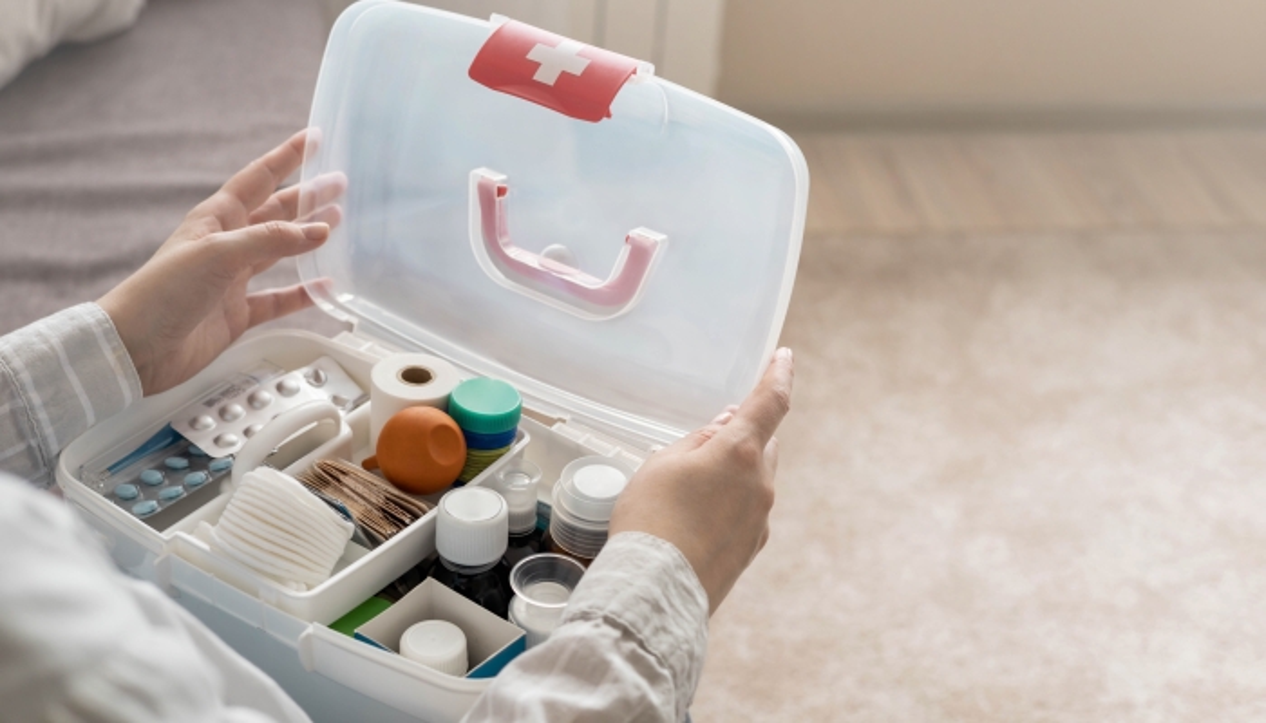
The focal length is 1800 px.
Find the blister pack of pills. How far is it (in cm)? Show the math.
Position in the image: (263, 402)
Opposite edges: (176, 431), (349, 376)
Size in pixels = √((349 − 176)² + (431 − 376)²) = 182 px
Physical size ≈ 10.4 cm
Distance from the camera = focal length × physical size ÷ size in pixels = 1800 × 10.4 ÷ 182 = 102.9 cm
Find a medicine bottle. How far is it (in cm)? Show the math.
Position in the image: (472, 546)
Opposite edges: (465, 487), (483, 608)
Size in pixels = √((483 − 465)² + (608 − 487)²) = 122 px
Physical size ≈ 6.2 cm
Distance from the camera = focal length × physical size ÷ size in pixels = 1800 × 6.2 ÷ 122 = 91.5 cm
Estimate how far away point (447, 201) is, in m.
1.09
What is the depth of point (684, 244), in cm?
100.7
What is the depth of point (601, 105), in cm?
99.2
